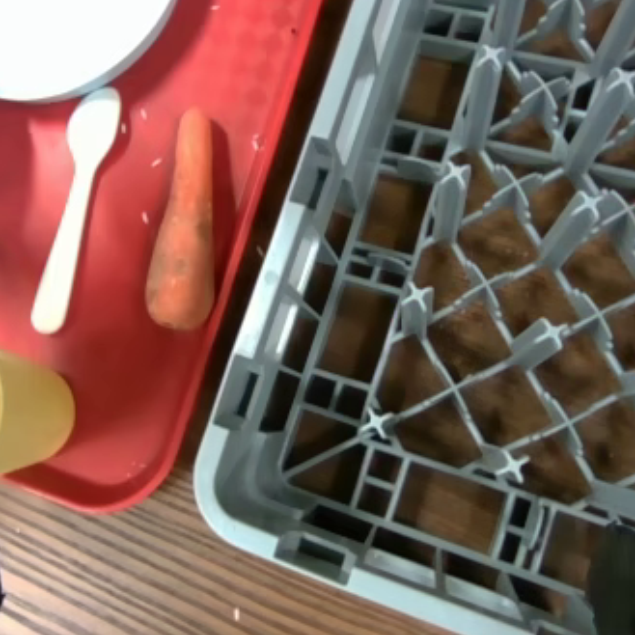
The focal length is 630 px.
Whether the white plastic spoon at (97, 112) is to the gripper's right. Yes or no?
no
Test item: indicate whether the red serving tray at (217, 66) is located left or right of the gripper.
left
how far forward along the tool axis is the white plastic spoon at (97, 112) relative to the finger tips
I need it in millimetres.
approximately 333 mm
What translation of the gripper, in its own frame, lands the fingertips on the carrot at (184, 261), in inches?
left: 2.3 in, down: 1.4 in, forward: 9.6 in
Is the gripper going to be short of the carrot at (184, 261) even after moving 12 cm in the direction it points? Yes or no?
yes
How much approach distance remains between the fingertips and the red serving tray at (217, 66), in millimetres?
approximately 342 mm
